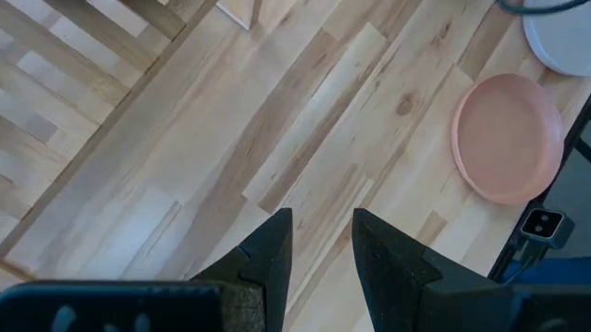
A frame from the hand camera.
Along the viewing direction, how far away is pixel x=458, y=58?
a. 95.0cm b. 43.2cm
b

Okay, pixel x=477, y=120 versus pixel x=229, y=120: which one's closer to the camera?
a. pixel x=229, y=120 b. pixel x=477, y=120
a

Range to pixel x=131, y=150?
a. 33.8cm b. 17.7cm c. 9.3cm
a

